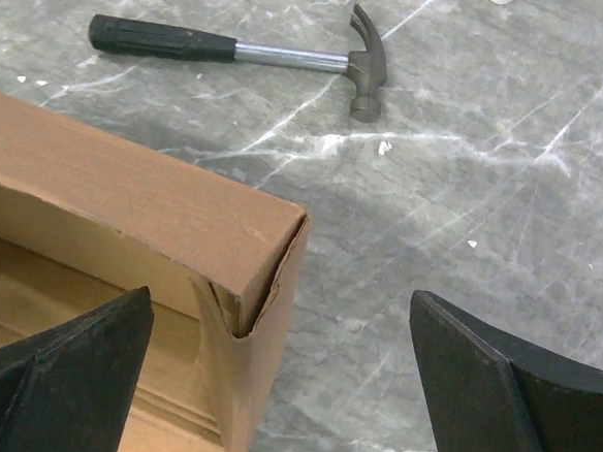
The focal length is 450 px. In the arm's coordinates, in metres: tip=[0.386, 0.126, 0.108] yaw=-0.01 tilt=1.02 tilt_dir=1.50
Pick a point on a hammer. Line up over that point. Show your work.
Hammer: at (265, 52)
Going straight down, the gripper lands at: (281, 301)
Error right in the image ~ -0.005 m
Error up in the image ~ 0.143 m
Image right, in the arm's axes = (cos(yaw), sin(yaw)) = (cos(-0.01), sin(-0.01)) = (1.000, -0.010)
Image up, in the arm's axes = (-sin(yaw), cos(yaw)) = (0.010, 1.000)
Move = error right * image right + error up * image up = -0.005 * (1.000, -0.010) + 0.143 * (0.010, 1.000) = (-0.004, 0.143) m
New position = tip + move = (0.386, 0.126) + (-0.004, 0.143) = (0.382, 0.269) m
Length of the move = sqrt((-0.004)**2 + 0.143**2) = 0.143 m
Lined up before the move (within 0.02 m)? 0.143 >= 0.02, so no
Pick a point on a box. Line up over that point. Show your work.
Box: at (90, 175)
Going straight down, the gripper lands at: (281, 301)
Error right in the image ~ -0.059 m
Error up in the image ~ 0.038 m
Image right, in the arm's axes = (cos(yaw), sin(yaw)) = (cos(-0.01), sin(-0.01)) = (1.000, -0.010)
Image up, in the arm's axes = (-sin(yaw), cos(yaw)) = (0.010, 1.000)
Move = error right * image right + error up * image up = -0.059 * (1.000, -0.010) + 0.038 * (0.010, 1.000) = (-0.059, 0.039) m
New position = tip + move = (0.386, 0.126) + (-0.059, 0.039) = (0.327, 0.165) m
Length of the move = sqrt((-0.059)**2 + 0.039**2) = 0.071 m
Lined up before the move (within 0.02 m)? 0.071 >= 0.02, so no
